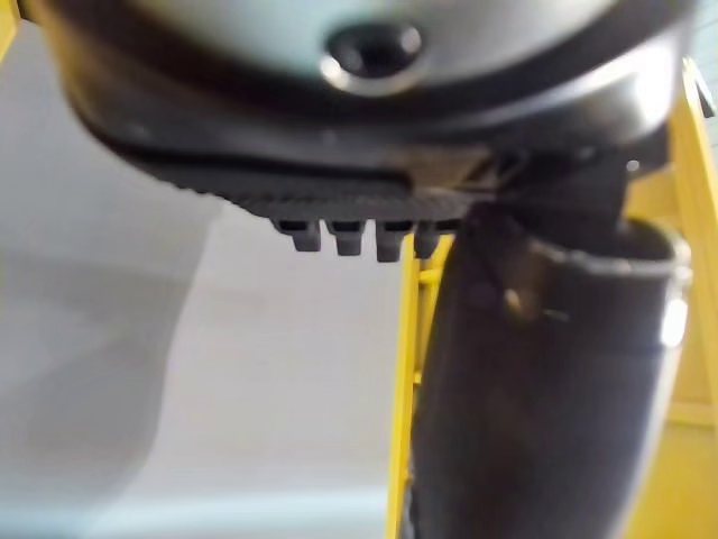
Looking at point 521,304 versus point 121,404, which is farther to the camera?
point 121,404

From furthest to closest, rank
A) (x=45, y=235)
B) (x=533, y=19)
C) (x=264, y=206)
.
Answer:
(x=45, y=235) → (x=264, y=206) → (x=533, y=19)

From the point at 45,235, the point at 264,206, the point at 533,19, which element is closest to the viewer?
the point at 533,19

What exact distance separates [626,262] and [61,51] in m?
0.085

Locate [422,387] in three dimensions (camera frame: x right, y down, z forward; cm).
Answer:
(0.9, 1.9, 6.2)

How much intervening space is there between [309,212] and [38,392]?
190mm

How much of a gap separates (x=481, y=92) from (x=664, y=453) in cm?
13.2

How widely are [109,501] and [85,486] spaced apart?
0.57 inches

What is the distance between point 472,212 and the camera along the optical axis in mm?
62

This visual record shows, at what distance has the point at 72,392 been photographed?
0.173 meters

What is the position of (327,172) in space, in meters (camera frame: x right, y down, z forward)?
(-0.008, -0.019, 0.057)

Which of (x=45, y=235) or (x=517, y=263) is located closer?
(x=517, y=263)

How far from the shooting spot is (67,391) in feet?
0.563

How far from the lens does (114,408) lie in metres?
0.183

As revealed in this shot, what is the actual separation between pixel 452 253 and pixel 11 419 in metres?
0.222

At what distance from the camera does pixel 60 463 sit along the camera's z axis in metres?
0.165

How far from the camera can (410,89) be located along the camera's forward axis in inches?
1.93

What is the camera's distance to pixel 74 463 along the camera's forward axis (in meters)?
0.169

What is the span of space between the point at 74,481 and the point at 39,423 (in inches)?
1.33

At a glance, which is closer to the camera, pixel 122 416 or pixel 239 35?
pixel 239 35

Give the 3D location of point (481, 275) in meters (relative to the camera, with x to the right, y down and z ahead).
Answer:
(0.019, -0.002, 0.058)

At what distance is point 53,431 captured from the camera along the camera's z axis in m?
0.166

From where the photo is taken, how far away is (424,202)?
0.065 meters
